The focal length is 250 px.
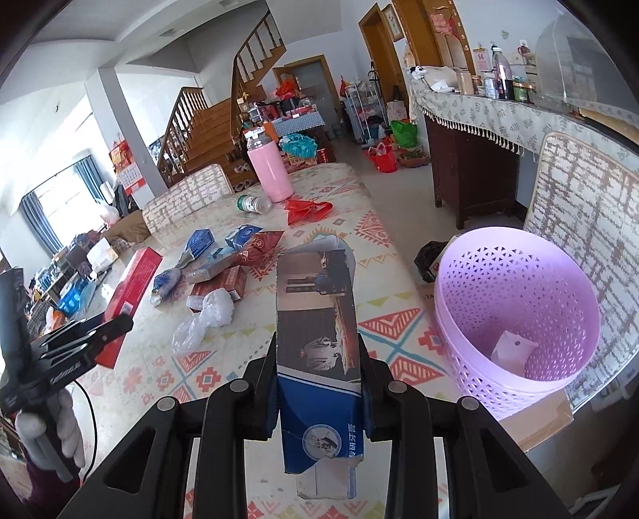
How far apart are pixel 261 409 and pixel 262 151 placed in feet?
1.742

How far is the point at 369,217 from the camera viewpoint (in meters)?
0.392

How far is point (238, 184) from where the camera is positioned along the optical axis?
10.036ft

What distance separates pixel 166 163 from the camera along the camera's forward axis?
2.927 meters

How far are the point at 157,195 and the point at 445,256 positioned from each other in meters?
3.271

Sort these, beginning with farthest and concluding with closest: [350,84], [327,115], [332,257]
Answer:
[327,115] > [350,84] > [332,257]

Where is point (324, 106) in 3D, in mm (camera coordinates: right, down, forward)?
(187, -3402, 4092)

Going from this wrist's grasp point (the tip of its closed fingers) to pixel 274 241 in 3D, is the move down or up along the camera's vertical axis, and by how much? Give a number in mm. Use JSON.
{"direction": "up", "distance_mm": 89}

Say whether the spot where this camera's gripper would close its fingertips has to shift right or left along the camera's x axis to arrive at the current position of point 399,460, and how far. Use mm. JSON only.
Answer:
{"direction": "right", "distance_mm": 20}

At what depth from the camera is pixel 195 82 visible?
3758 millimetres

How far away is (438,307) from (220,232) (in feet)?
1.648

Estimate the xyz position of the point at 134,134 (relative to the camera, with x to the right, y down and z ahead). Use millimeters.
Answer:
(-2240, -1746, 2034)

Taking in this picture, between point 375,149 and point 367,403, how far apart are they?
291.0 centimetres

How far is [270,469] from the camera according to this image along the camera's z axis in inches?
6.10

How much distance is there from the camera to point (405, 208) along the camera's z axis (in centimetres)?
179.2

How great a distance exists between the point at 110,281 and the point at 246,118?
2617 mm

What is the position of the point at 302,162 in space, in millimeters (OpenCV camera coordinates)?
(-146, -1261, 2523)

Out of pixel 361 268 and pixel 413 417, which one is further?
pixel 361 268

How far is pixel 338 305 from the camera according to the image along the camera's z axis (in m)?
0.100

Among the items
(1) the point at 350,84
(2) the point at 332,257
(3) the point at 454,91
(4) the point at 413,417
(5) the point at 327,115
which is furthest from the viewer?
(5) the point at 327,115

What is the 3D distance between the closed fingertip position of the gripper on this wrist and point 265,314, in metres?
0.180

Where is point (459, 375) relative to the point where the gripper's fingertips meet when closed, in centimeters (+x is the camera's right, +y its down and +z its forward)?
(12.7, 5.2, 4.9)

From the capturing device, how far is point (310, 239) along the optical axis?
1.295 feet

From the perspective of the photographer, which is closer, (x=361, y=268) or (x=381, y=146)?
(x=361, y=268)

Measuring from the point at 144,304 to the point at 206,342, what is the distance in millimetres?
263

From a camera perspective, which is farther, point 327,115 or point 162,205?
point 327,115

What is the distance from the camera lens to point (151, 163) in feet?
7.877
